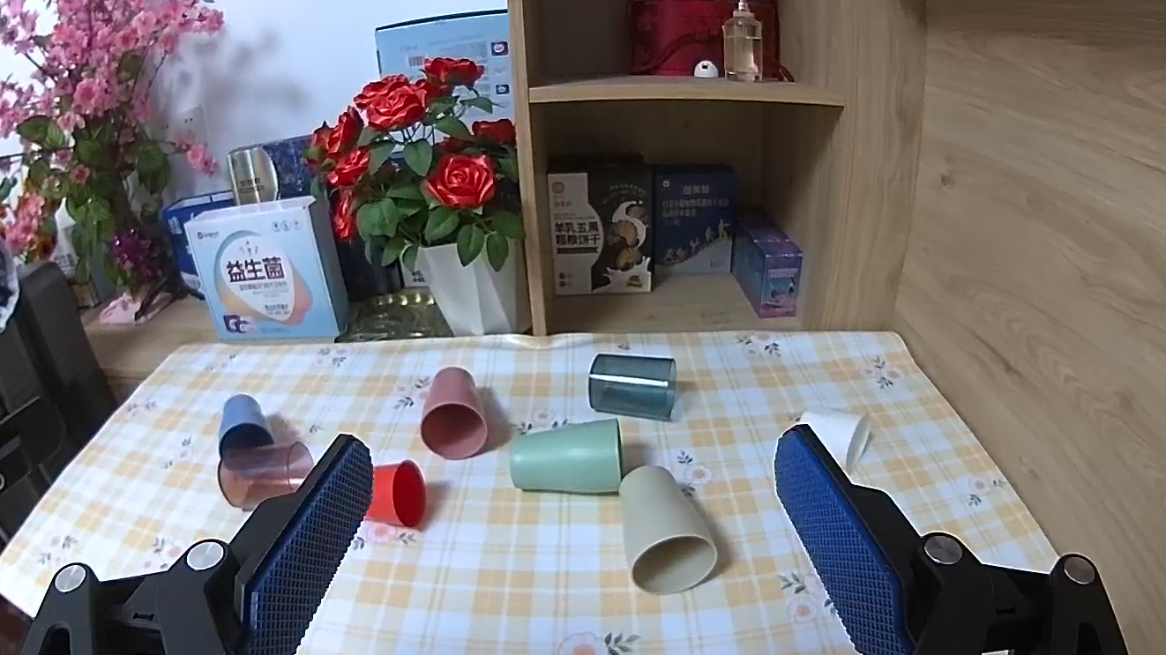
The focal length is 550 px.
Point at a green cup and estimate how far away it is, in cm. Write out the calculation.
Location: (579, 457)
Edge pixels: (562, 426), (566, 492)
Span in the image = √((566 - 562)² + (492 - 426)²) = 66 px
True span ≈ 6.3 cm
Depth = focal length × true span / span in the image = 550 × 6.3 / 66 = 52.5 cm
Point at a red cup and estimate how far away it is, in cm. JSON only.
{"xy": [399, 488], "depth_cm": 48.0}
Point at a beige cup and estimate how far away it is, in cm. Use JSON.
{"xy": [654, 517], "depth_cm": 40.7}
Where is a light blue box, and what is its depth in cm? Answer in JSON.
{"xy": [266, 262], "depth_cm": 82.2}
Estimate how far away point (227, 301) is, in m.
0.854
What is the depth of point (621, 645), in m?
0.359
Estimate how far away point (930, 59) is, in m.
0.564
